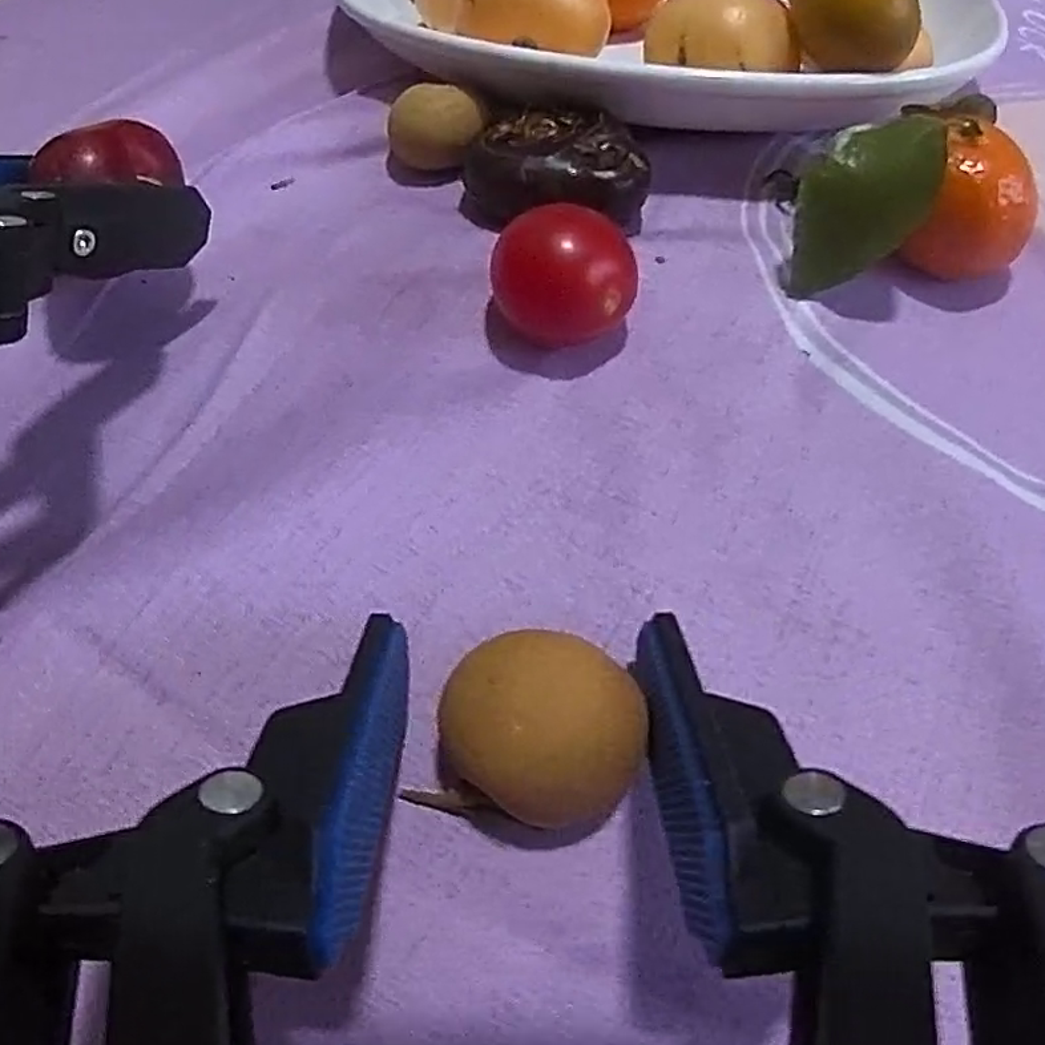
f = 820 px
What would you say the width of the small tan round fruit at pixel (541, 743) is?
About 30 millimeters across.

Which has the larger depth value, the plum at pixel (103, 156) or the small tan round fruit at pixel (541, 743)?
The more distant is the plum.

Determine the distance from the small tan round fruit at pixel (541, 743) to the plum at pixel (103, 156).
About 151 millimeters apart.

